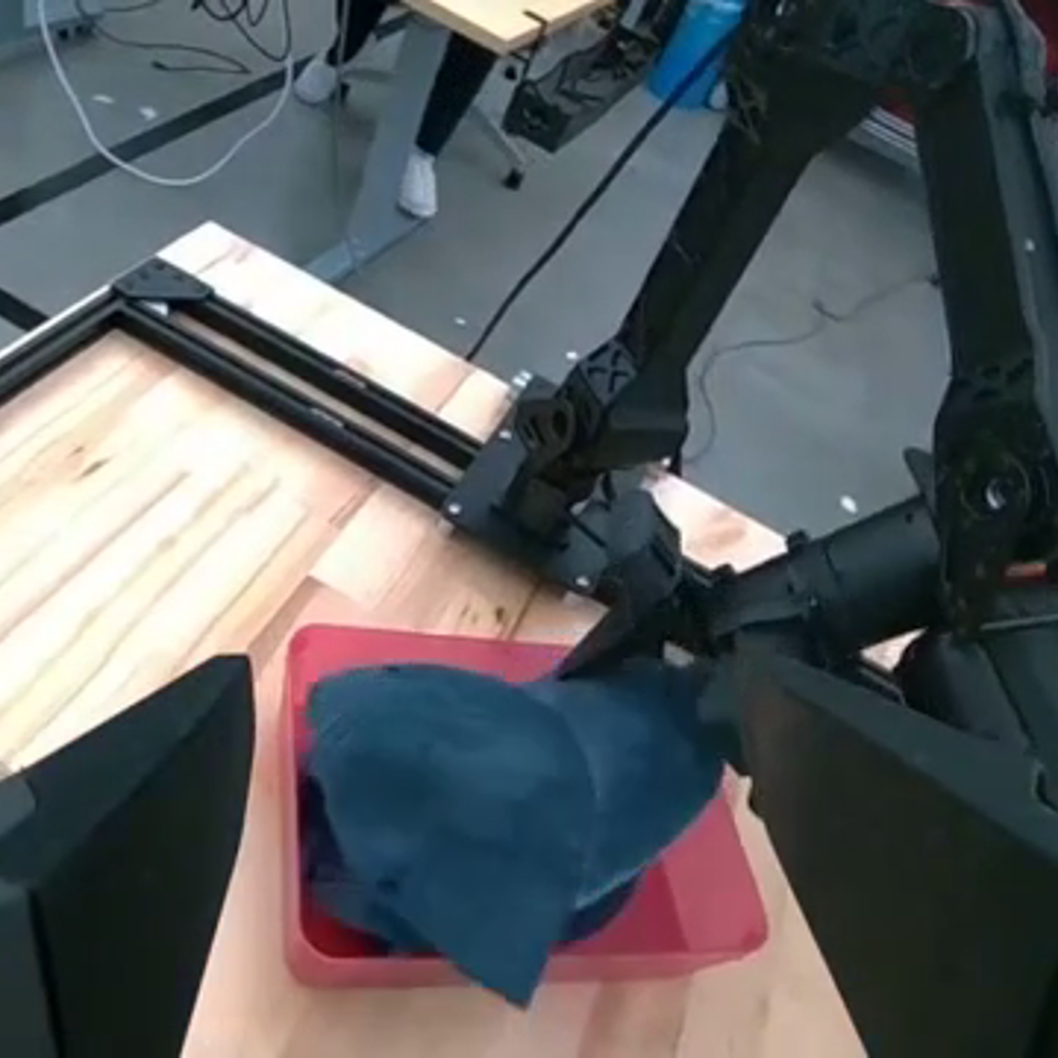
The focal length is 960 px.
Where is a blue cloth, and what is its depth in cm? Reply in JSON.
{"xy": [506, 794], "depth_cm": 43.1}
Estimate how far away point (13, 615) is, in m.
0.566
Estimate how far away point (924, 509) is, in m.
0.426
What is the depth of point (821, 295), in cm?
327.6
